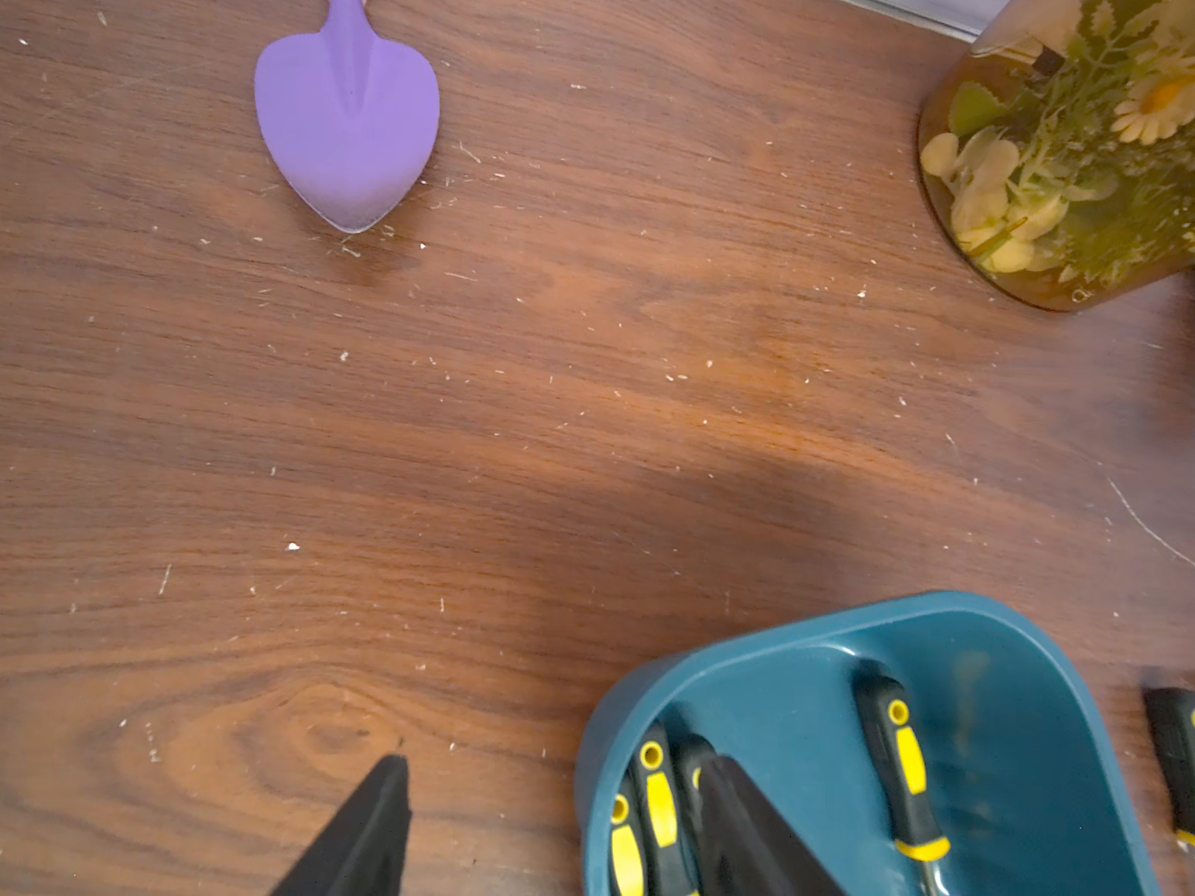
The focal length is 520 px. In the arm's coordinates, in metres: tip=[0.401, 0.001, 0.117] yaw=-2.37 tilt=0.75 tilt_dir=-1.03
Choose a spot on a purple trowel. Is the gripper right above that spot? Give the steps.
Purple trowel: pixel (343, 88)
Where the gripper would land: (491, 691)
Offset right in the image ~ -0.069 m
Offset up in the image ~ 0.226 m
Image right, in the arm's axes = (cos(yaw), sin(yaw)) = (cos(-2.37), sin(-2.37)) = (-0.717, -0.697)
Image up, in the arm's axes = (-sin(yaw), cos(yaw)) = (0.697, -0.717)
Move = offset right * image right + offset up * image up = -0.069 * (-0.717, -0.697) + 0.226 * (0.697, -0.717) = (0.207, -0.114) m
Goal = tip + move = (0.401, 0.001) + (0.207, -0.114) = (0.608, -0.113) m
Length of the move = sqrt(0.207**2 + (-0.114)**2) = 0.236 m
Lined up (within 0.02 m)? 0.236 >= 0.02, so no
